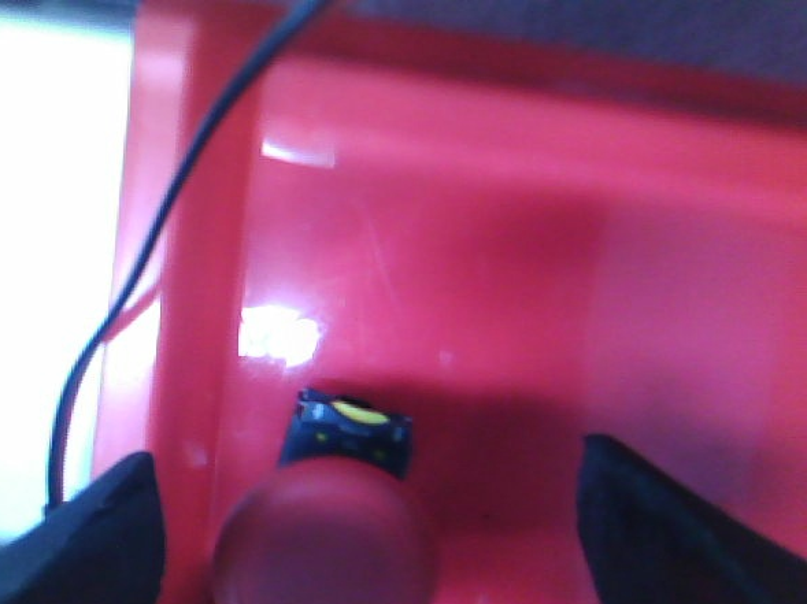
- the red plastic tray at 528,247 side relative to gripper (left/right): Right.
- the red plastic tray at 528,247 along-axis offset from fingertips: 80 millimetres.
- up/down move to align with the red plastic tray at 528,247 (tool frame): 23 millimetres up.
